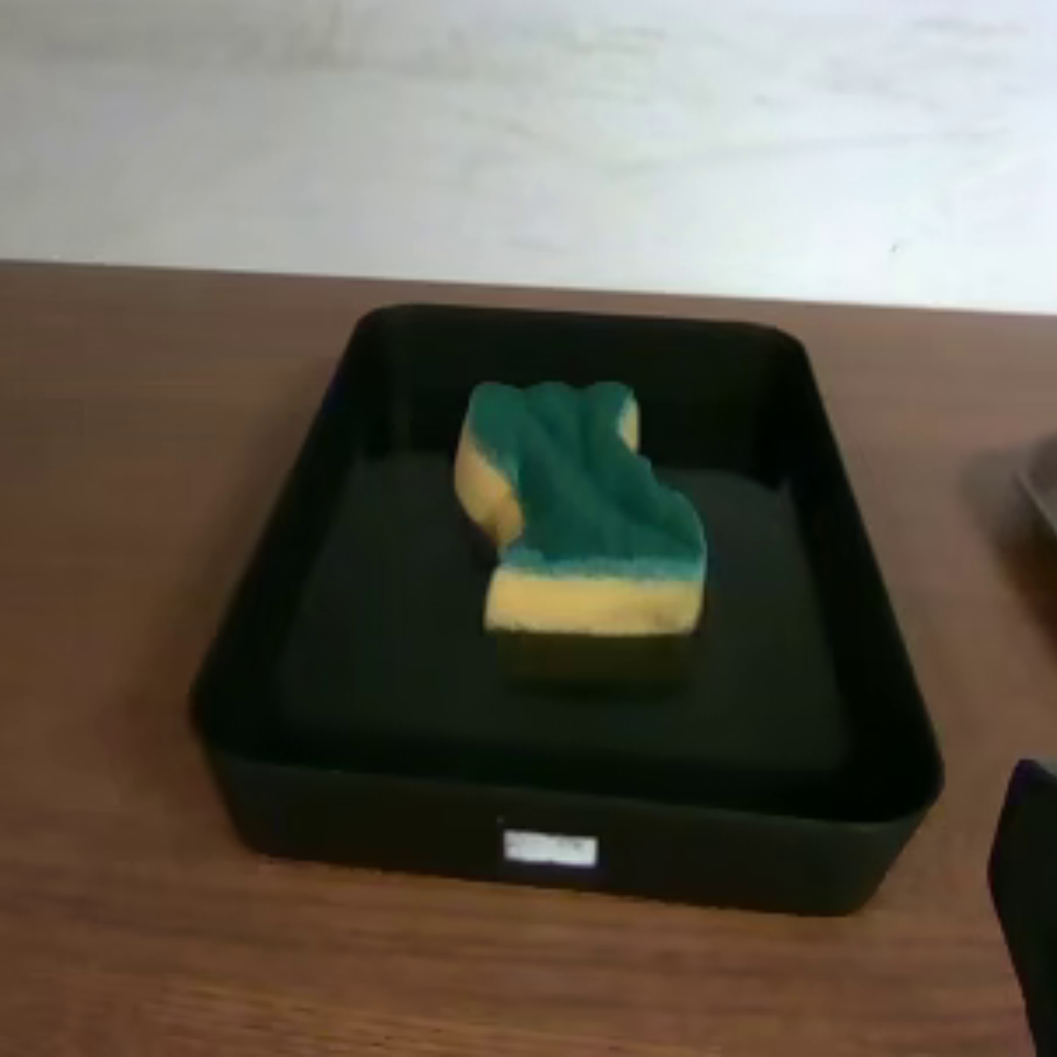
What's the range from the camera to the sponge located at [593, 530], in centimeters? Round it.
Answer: Approx. 37 centimeters.
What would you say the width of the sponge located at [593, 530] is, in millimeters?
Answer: Approx. 83 millimeters.
